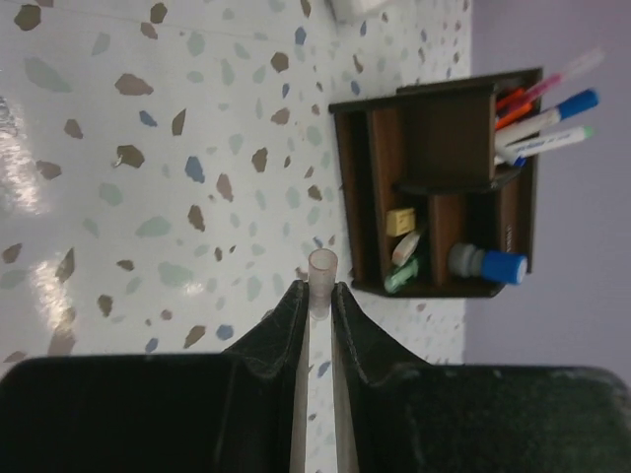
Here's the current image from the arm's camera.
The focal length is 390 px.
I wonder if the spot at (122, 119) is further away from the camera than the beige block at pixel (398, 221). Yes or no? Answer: No
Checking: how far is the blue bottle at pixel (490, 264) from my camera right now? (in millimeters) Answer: 349 mm
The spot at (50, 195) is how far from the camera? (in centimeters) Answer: 19.5 cm
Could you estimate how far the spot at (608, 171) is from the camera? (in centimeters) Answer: 52.6 cm
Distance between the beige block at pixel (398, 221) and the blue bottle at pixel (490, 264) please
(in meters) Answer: 0.091 m
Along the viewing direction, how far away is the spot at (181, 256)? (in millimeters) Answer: 256 mm
